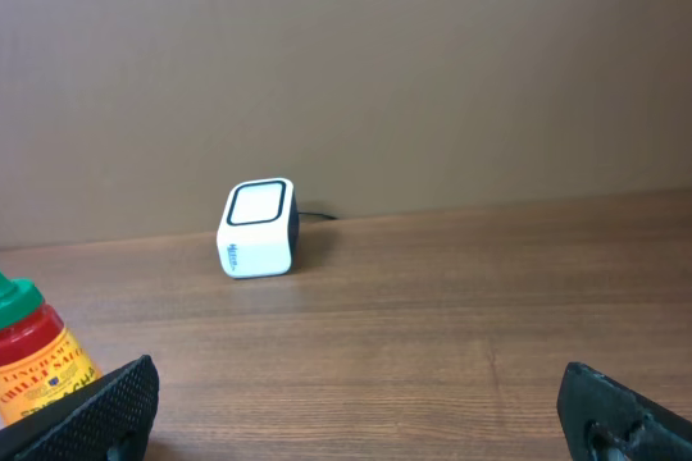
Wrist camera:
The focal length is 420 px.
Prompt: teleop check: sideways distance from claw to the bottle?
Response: 18.5 centimeters to the left

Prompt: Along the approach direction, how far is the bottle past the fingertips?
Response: 10.8 centimeters

